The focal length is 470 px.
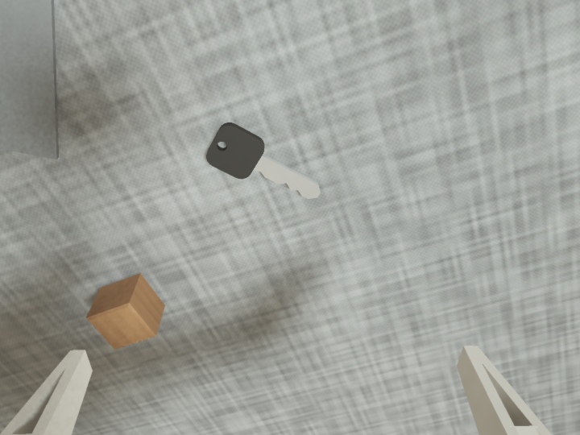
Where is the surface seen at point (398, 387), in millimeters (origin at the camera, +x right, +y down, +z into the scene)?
(63, 99, 272)

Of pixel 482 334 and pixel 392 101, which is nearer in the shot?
pixel 392 101

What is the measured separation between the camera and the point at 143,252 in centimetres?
21.5

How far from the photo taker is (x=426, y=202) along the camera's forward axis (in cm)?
20.4

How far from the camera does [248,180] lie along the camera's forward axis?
0.20 meters

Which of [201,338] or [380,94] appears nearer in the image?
[380,94]

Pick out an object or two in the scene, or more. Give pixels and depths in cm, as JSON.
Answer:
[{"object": "cube", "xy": [126, 312], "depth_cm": 20.5}, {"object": "key", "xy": [252, 159], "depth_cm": 18.8}]

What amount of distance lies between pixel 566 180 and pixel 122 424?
0.900 feet

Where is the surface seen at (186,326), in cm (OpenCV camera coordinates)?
(-5.3, 5.6, 24.1)

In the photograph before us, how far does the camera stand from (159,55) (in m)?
0.17

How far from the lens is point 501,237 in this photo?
21.5 cm

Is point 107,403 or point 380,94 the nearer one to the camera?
point 380,94

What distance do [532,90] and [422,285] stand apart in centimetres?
10.0

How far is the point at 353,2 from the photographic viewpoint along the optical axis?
0.526 ft

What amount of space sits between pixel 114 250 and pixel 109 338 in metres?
0.04

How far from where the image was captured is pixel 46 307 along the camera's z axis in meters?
0.23

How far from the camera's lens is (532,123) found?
186 mm

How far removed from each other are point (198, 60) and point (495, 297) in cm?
17.9
